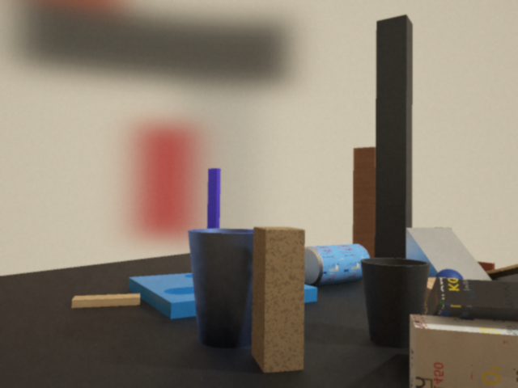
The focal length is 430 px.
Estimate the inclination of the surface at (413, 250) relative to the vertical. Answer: approx. 0 deg
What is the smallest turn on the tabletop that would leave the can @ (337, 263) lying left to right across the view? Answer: approx. 35 deg
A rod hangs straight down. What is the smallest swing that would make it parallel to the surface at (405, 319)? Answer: approx. 7 deg
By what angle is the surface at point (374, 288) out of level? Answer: approx. 83 deg
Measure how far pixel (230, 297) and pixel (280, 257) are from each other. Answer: approx. 79 mm
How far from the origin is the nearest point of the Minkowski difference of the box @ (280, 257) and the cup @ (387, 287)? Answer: approx. 82 mm
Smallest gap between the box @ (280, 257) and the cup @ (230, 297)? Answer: approx. 9 mm
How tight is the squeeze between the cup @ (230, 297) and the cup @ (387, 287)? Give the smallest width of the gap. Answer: approx. 92 mm
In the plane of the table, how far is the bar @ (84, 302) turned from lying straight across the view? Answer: approx. 16 deg
